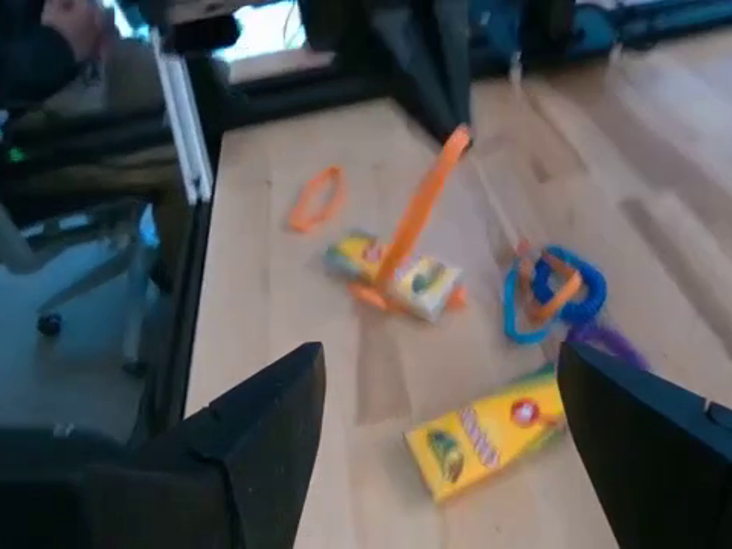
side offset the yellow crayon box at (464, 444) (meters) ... 0.019 to the right
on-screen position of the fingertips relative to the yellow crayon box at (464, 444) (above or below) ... above
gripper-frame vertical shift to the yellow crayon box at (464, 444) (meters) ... 0.113 down
